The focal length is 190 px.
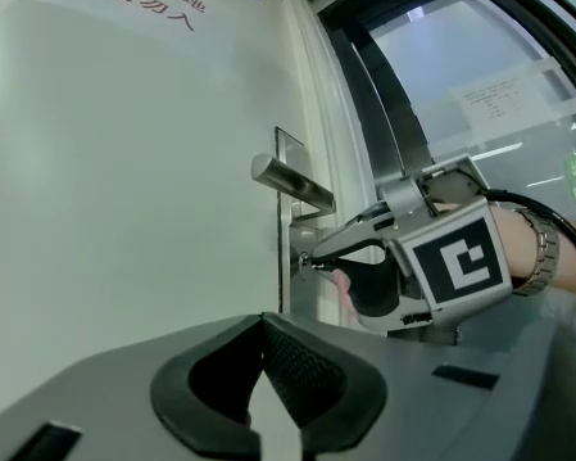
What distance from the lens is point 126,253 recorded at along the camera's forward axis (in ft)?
0.365

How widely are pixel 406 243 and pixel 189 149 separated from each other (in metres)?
0.196

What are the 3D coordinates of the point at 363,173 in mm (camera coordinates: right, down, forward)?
(154, -112, 377)

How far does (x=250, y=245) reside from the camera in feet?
0.667

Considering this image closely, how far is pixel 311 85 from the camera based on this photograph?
357 millimetres

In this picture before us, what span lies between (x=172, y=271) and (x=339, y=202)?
26.0cm

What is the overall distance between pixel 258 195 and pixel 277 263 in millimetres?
84

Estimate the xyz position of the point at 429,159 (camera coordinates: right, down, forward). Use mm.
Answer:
(472, -224, 561)

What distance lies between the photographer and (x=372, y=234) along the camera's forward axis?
18.3 centimetres

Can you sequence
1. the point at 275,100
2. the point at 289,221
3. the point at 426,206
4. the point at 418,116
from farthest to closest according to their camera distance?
the point at 418,116
the point at 275,100
the point at 289,221
the point at 426,206

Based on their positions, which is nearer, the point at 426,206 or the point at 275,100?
the point at 426,206

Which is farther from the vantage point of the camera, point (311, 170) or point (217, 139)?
point (311, 170)

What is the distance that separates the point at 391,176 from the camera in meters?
0.563

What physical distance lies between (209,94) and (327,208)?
0.194 m

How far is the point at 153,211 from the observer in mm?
131

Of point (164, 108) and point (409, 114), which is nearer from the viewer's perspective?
point (164, 108)

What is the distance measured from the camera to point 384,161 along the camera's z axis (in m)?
0.571

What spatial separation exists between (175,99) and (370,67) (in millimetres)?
940

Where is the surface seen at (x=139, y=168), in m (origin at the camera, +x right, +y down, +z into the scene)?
(-0.119, -0.050, 0.124)

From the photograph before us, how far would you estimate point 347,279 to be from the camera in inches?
7.36

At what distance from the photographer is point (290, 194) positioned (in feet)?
0.579

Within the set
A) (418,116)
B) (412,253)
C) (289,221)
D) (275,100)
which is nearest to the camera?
(412,253)

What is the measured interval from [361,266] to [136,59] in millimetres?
311
